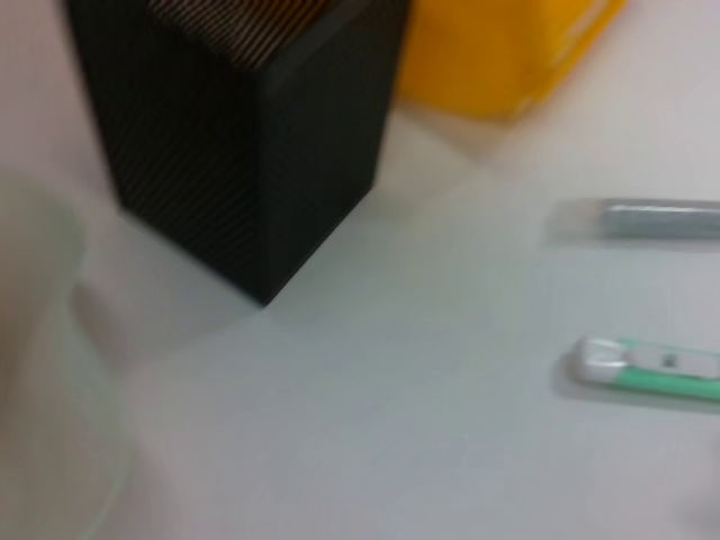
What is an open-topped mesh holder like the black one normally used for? It is normally used for keeping pens, pencils and similar desk items upright.
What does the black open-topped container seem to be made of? It seems to be made of metal mesh.
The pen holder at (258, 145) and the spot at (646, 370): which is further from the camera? the spot at (646, 370)
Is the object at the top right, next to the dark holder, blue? No, the object beside the dark holder is yellow-orange.
